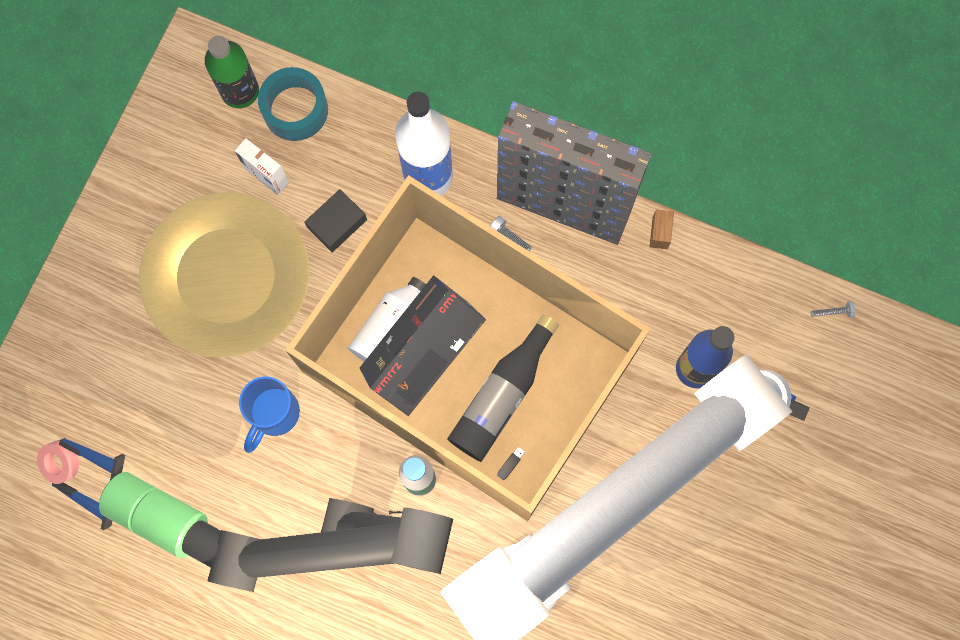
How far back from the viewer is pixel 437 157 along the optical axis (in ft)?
6.031

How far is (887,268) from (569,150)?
1233mm

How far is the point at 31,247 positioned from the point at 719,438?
1745 mm

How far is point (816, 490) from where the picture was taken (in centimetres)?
190.8

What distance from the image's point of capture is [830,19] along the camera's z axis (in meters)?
2.842

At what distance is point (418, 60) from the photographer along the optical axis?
9.275 ft

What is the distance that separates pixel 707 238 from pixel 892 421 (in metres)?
0.384

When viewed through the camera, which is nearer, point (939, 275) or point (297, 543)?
point (297, 543)

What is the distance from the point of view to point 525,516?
6.045 ft

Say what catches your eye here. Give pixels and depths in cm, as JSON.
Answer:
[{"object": "USB stick", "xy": [510, 464], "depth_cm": 190.8}]

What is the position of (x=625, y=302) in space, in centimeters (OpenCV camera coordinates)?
(21.9, -2.6, 197.0)

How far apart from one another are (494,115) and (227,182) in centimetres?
91.8

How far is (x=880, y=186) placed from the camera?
276.0 centimetres

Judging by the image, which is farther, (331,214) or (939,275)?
(939,275)

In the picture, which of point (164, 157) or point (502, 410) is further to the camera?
point (164, 157)

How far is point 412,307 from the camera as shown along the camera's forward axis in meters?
1.856

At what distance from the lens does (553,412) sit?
6.338 feet

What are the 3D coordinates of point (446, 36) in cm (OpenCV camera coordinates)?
(-7.3, -61.5, 283.9)
